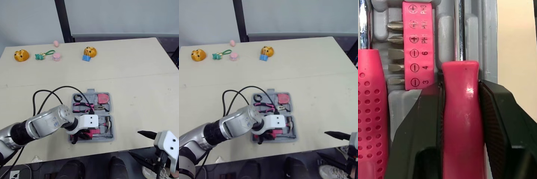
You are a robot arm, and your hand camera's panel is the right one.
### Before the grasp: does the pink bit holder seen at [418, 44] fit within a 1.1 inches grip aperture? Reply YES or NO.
YES

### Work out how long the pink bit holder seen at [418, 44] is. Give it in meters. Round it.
0.05 meters

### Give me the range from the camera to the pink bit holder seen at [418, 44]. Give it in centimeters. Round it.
11 centimeters

